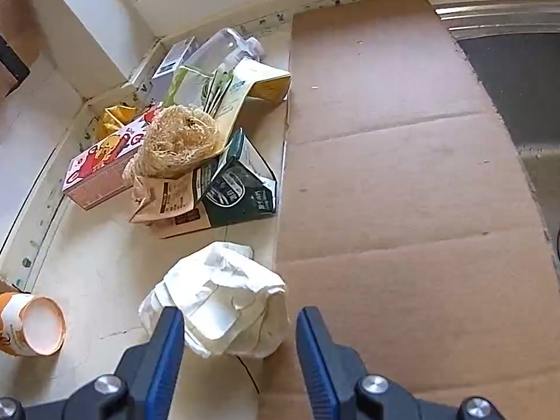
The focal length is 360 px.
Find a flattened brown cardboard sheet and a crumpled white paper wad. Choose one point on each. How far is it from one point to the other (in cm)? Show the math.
Flattened brown cardboard sheet: at (402, 182), depth ≈ 20.3 cm
Crumpled white paper wad: at (221, 297), depth ≈ 17.8 cm
Gap across the image ≈ 12.5 cm
Depth gap = 20.3 - 17.8 = 2.5 cm
Total distance = sqrt(gap across the image^2 + depth gap^2) = sqrt(12.5^2 + 2.5^2) = 12.7 cm
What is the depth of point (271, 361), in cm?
18.1
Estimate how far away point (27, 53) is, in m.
0.34
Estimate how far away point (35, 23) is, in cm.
33.8
